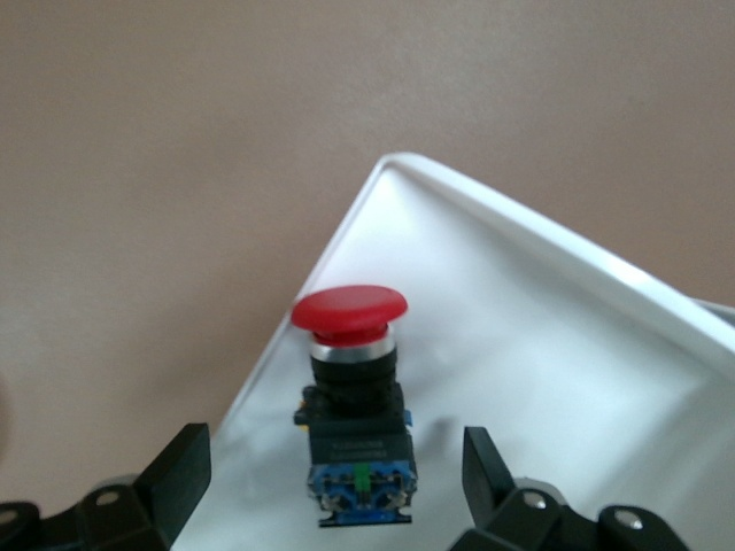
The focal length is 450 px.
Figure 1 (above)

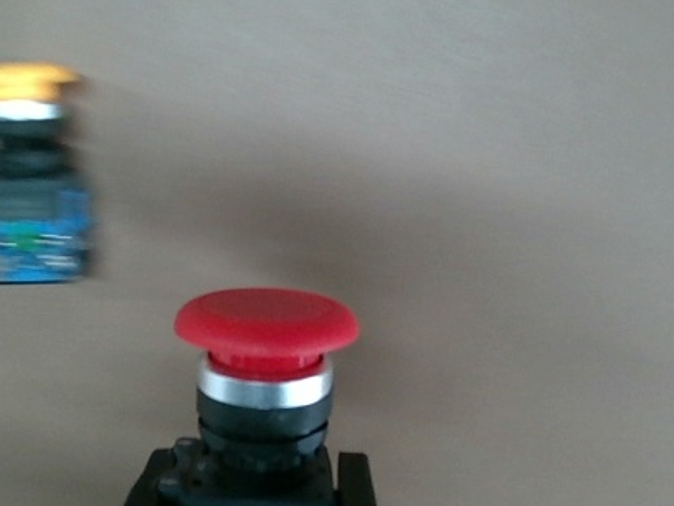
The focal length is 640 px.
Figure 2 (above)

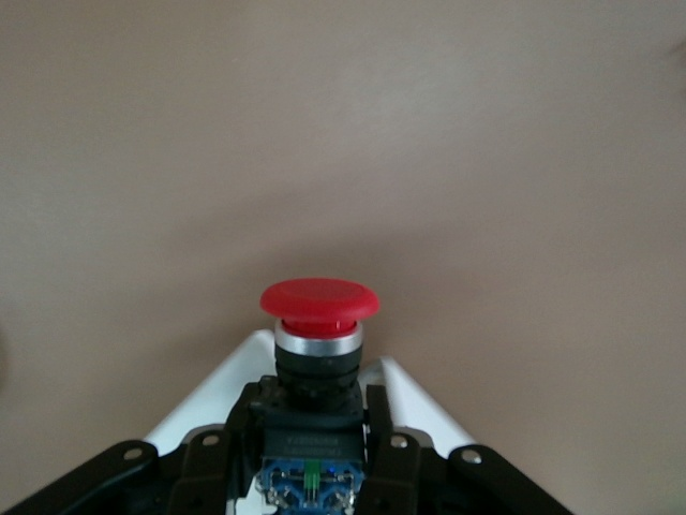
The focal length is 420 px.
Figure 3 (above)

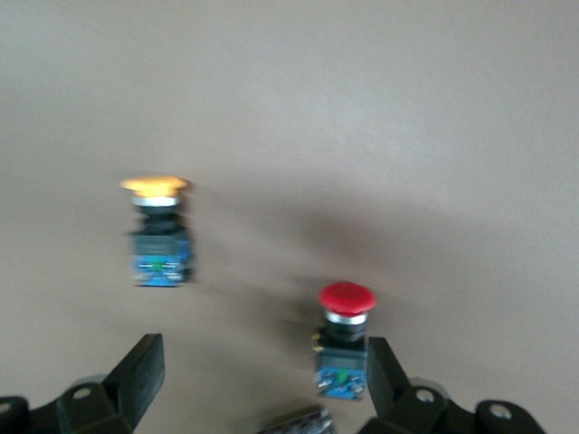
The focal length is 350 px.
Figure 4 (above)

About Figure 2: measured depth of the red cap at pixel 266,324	13.7 centimetres.
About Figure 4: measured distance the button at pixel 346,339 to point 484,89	19.4 centimetres.
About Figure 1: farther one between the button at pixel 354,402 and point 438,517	Point 438,517.
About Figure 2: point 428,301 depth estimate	26.7 centimetres.
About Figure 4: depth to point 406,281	25.9 centimetres.
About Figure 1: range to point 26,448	34.0 centimetres.
